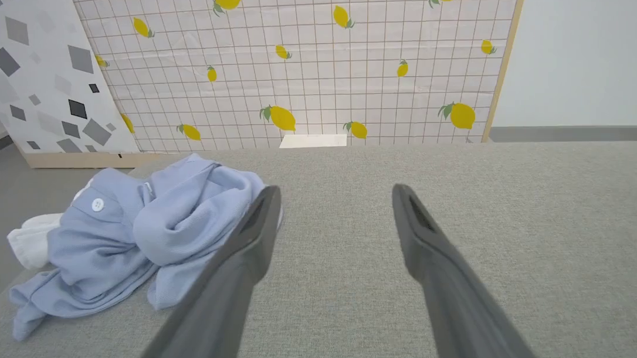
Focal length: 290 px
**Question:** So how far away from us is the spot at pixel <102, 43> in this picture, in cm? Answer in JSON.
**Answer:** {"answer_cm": 86}

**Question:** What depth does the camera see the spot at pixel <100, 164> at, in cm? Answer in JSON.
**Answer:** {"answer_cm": 114}

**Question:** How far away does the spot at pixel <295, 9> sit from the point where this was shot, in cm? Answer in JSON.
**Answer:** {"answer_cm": 77}

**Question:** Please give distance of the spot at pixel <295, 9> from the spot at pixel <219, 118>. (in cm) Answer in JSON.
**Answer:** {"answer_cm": 43}

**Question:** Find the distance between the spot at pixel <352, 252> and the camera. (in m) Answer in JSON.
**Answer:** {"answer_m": 0.27}

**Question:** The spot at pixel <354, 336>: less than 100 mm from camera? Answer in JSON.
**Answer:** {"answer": false}

